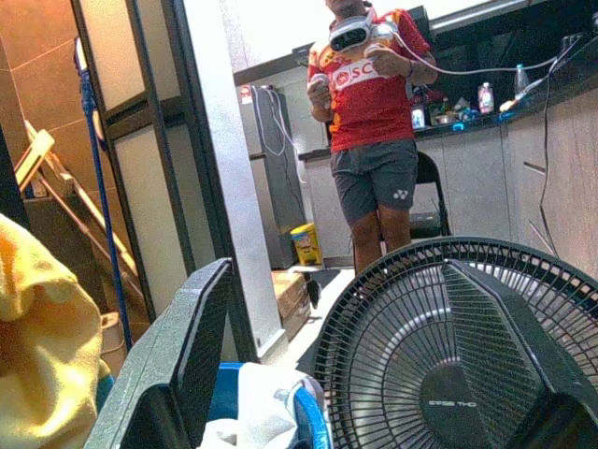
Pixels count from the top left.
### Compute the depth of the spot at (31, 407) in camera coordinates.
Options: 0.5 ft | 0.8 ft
0.5 ft

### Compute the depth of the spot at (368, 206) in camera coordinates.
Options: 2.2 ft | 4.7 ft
4.7 ft

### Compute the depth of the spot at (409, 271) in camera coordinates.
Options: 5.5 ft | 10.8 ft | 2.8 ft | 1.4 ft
1.4 ft

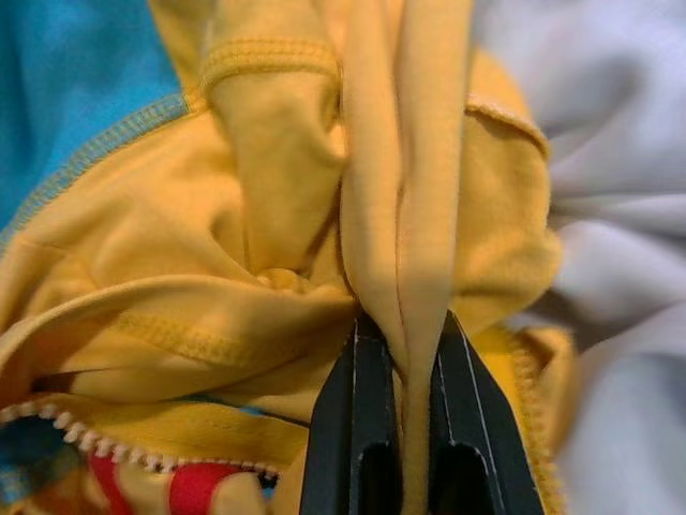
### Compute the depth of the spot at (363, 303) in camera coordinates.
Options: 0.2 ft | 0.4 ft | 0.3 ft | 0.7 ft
0.3 ft

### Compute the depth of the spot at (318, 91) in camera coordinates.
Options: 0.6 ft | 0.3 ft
0.3 ft

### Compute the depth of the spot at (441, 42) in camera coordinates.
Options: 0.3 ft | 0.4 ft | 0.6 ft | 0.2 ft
0.3 ft

